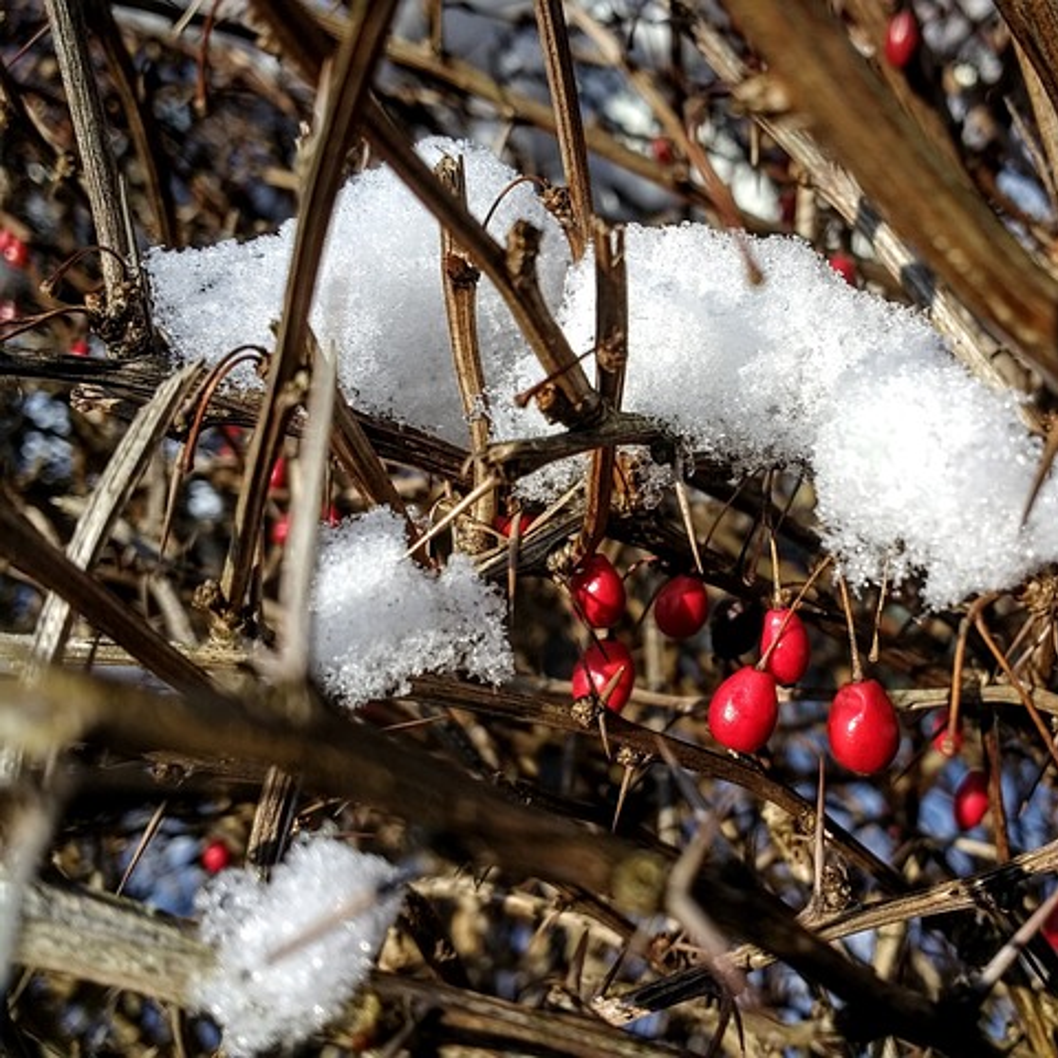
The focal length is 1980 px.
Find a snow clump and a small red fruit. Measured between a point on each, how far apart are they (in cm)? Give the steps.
Snow clump: at (400, 613), depth ≈ 18.3 cm
Small red fruit: at (862, 728), depth ≈ 20.2 cm
Gap across the image ≈ 4.6 cm
Depth gap = 20.2 − 18.3 = 1.9 cm
Total distance = √(gap across the image² + depth gap²) = √(4.6² + 1.9²) = 5.0 cm
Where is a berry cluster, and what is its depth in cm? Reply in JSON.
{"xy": [737, 691], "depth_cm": 20.2}
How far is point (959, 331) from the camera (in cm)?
19.7
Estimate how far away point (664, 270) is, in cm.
20.7
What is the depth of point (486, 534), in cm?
19.0
